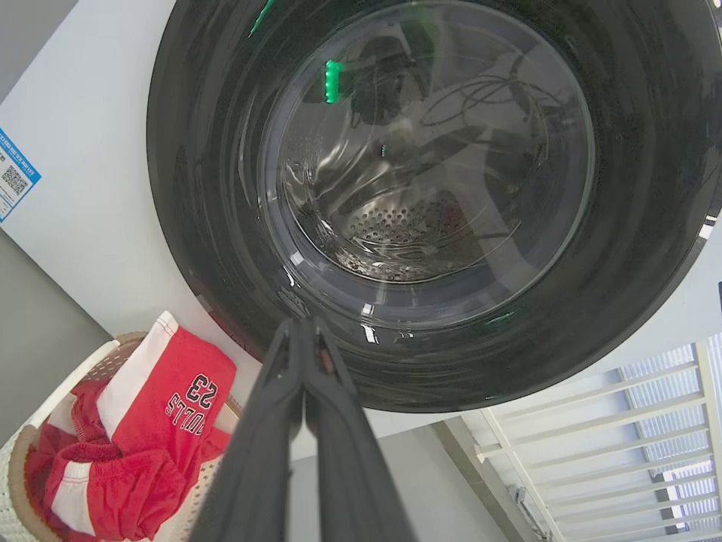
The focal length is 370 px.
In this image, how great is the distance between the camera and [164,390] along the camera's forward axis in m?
0.370

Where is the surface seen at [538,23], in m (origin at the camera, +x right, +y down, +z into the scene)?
(0.120, -0.168, 0.257)

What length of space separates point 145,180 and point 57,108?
9.9 cm

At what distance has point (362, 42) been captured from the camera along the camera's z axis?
0.284 metres

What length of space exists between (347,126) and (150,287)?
0.283 metres

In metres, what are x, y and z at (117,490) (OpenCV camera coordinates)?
(-0.212, 0.193, 0.296)

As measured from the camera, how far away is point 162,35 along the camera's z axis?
0.854 feet

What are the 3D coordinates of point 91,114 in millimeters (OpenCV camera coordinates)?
(-243, -142, 297)

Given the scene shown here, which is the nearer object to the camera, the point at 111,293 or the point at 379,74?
the point at 379,74

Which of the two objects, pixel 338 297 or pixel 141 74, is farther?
pixel 338 297

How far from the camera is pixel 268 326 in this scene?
0.373 m

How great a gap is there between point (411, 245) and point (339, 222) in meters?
0.079

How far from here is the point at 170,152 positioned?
286 millimetres

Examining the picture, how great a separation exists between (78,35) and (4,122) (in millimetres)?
133

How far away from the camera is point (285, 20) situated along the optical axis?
0.248 meters

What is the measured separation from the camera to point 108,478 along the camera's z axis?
297 millimetres

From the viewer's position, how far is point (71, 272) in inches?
15.58

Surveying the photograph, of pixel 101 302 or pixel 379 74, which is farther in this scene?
pixel 101 302

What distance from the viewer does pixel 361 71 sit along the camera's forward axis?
301mm

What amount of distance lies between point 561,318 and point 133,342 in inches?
16.64

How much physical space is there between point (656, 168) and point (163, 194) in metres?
0.390
